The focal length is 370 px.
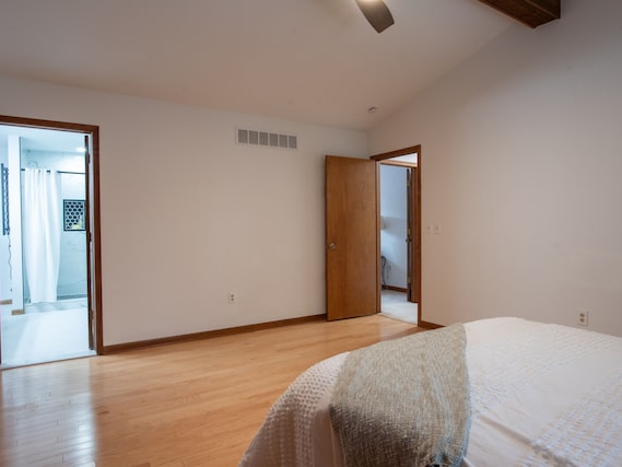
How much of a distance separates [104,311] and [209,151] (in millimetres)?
1815

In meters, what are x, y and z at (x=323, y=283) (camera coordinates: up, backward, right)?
(-0.63, -4.65, 0.15)

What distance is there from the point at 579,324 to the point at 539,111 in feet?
5.68

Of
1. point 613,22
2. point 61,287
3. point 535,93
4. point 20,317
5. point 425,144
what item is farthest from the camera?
point 61,287

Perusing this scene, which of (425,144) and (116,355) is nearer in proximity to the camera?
(116,355)

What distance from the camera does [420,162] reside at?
4089 millimetres

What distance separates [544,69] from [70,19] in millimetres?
3551

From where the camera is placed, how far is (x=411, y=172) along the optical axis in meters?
5.57

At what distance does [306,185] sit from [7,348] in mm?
3449

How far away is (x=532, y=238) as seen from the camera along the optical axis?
309 centimetres

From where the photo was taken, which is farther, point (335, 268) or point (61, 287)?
point (61, 287)

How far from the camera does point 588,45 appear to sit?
272 centimetres

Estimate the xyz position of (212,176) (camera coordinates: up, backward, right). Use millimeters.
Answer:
(592, -3917, -1020)

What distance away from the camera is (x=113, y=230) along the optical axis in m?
3.46

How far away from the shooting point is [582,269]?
9.16 feet

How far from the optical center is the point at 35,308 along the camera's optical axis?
5767mm

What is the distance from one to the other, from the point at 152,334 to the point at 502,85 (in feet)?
13.1

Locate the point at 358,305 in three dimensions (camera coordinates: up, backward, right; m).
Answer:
(-0.91, -4.69, 0.60)

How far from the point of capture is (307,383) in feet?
3.98

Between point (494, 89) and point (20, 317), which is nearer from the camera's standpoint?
point (494, 89)

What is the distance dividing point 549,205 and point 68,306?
21.7 ft

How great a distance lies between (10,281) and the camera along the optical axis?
551cm

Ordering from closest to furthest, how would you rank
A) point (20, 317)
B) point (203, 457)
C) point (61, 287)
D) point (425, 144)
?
1. point (203, 457)
2. point (425, 144)
3. point (20, 317)
4. point (61, 287)
